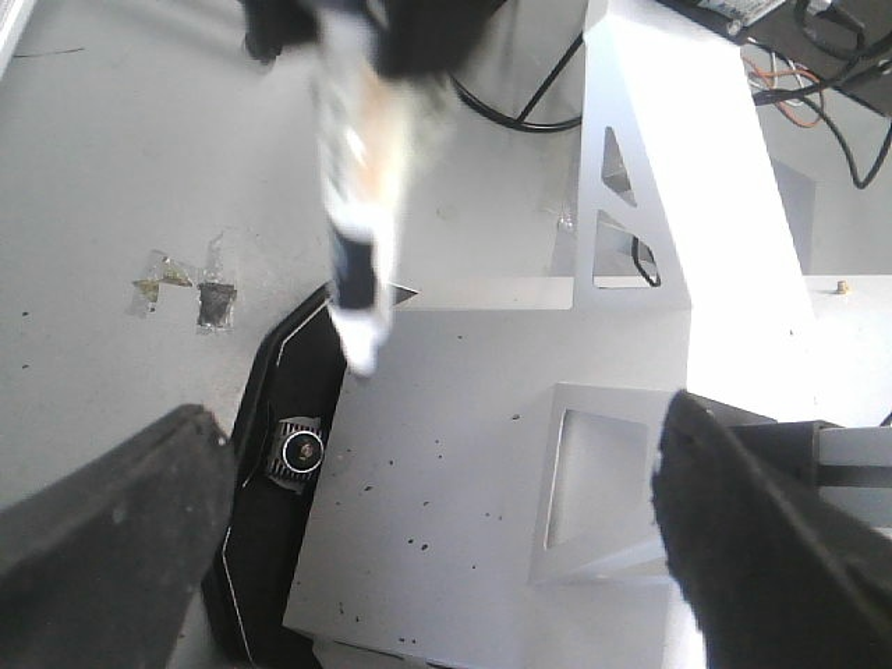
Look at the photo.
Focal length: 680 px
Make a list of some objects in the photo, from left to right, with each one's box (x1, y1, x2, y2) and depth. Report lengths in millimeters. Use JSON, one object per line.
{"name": "black tape piece", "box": [198, 282, 237, 329], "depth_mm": 1008}
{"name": "black tape piece", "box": [332, 226, 378, 309], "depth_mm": 159}

